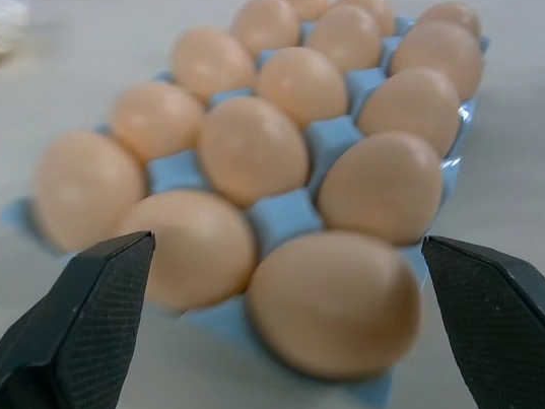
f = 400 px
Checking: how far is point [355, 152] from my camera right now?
14.1 cm

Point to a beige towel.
No beige towel in view, so I can't say.

